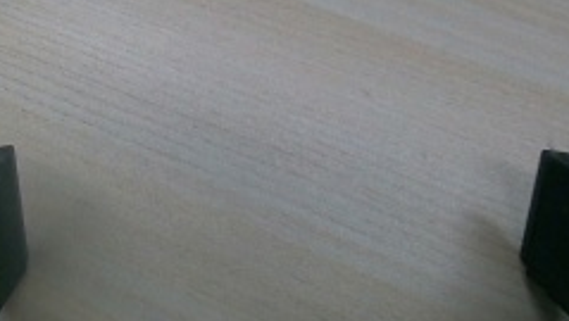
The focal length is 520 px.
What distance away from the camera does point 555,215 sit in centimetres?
8.2

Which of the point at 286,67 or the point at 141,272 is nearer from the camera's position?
the point at 141,272

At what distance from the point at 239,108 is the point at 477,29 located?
0.194 feet

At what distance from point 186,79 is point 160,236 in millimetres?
35

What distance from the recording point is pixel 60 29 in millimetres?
113

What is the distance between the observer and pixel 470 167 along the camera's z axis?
10.9 cm

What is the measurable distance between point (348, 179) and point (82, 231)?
0.172 ft

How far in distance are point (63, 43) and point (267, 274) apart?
0.224 ft

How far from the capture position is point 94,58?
11.0 centimetres

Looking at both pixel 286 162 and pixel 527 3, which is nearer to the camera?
pixel 286 162

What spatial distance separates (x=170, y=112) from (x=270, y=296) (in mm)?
42

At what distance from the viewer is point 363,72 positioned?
0.379ft

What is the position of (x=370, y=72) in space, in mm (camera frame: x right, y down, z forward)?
(19, -20, 116)

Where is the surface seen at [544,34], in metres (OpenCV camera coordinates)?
(0.059, -0.029, 0.125)

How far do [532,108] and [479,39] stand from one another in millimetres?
20

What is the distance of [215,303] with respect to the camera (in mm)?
92

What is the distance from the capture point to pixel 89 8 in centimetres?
11.6

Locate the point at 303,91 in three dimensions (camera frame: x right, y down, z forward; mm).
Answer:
(4, -15, 112)

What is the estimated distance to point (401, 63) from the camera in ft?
0.387

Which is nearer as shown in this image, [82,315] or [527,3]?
[82,315]

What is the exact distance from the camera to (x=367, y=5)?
124mm
